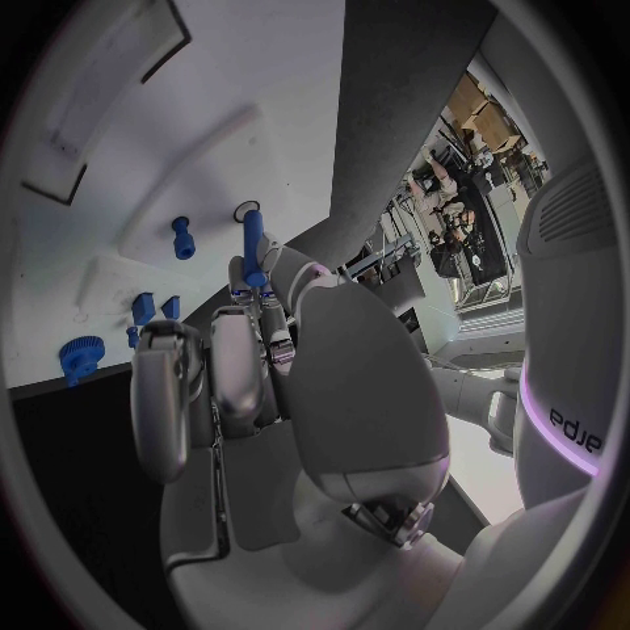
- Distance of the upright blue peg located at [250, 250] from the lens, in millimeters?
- 111 mm
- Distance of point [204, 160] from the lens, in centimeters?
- 7.0 cm
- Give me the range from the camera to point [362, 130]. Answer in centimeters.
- 11.8 cm
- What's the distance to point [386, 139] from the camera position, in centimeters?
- 13.7 cm
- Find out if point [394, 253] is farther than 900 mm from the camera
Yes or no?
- yes
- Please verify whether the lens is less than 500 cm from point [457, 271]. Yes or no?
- yes
